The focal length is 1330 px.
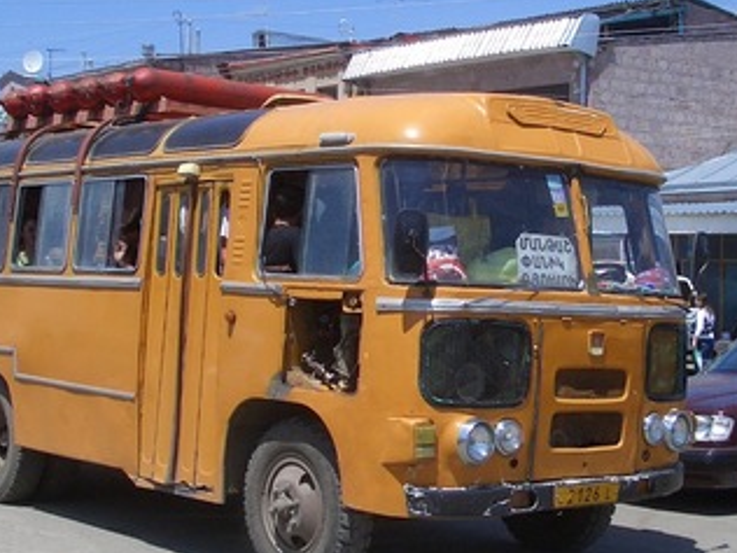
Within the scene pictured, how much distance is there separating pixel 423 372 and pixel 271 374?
3.86 feet

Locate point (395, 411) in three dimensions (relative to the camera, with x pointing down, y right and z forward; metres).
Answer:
(0.71, 0.14, 7.01)

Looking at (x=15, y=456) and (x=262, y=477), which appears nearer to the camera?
(x=262, y=477)

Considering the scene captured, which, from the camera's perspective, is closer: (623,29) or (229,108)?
(229,108)

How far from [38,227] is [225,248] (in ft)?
8.45

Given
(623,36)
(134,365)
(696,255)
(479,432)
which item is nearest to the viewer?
(479,432)

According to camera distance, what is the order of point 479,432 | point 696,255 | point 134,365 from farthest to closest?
point 696,255 > point 134,365 > point 479,432

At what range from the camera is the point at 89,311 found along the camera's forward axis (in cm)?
946

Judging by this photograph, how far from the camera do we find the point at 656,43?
29.4m

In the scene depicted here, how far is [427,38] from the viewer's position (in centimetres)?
3266

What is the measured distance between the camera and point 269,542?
793 cm

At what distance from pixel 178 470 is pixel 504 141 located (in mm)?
2998

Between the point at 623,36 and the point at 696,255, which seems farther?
the point at 623,36

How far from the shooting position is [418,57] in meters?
30.3

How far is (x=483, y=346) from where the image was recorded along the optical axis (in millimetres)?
7172

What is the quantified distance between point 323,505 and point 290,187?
1.88m

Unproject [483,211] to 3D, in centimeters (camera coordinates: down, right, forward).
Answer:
(-37, 65, 747)

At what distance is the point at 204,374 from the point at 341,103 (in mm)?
1921

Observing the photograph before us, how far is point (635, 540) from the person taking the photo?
9639 mm

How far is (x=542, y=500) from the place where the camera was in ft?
24.0

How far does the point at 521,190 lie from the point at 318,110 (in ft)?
4.36

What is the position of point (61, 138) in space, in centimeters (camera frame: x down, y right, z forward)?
(-108, -239, 1042)

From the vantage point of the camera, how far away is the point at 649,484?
799cm
